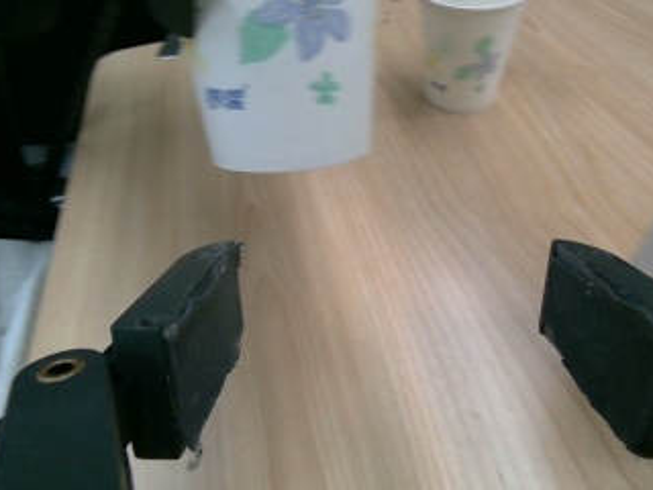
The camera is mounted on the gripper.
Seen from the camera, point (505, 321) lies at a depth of 8.4 inches.
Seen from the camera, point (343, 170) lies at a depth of 11.7 inches.
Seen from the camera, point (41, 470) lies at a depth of 2.0 inches.
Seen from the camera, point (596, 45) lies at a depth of 14.1 inches.
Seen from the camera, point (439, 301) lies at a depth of 8.9 inches.
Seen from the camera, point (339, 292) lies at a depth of 9.3 inches.
